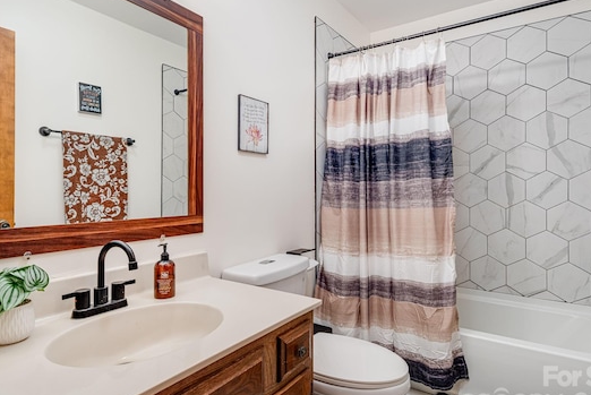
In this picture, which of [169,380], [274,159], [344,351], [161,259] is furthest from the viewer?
[274,159]

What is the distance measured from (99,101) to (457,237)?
7.90 ft

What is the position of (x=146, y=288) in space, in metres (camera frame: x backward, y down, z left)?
(-1.18, 0.31, 0.51)

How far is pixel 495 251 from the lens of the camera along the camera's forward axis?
2395 mm

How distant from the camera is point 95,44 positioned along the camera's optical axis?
3.57ft

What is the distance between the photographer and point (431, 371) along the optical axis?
1.77 m

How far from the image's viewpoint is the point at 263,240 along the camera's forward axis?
5.65ft

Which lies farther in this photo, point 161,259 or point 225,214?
point 225,214

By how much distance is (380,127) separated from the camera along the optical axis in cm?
195

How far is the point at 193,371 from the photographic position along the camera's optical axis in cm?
70

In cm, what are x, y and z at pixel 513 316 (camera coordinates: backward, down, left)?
(-225, 78, -143)

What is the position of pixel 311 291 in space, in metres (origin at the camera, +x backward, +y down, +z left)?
(-2.09, 0.57, -0.10)

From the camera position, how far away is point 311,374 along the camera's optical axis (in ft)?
3.56

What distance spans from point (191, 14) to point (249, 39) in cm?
35

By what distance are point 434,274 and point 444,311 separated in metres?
0.19

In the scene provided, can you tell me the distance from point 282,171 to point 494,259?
5.45 feet

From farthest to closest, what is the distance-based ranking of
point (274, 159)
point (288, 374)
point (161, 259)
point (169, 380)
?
point (274, 159) > point (161, 259) > point (288, 374) > point (169, 380)

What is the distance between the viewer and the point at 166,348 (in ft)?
3.46

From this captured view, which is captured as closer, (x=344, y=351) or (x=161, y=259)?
(x=161, y=259)

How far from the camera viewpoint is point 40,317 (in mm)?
926

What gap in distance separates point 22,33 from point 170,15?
50cm

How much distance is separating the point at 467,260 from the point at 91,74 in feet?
8.27
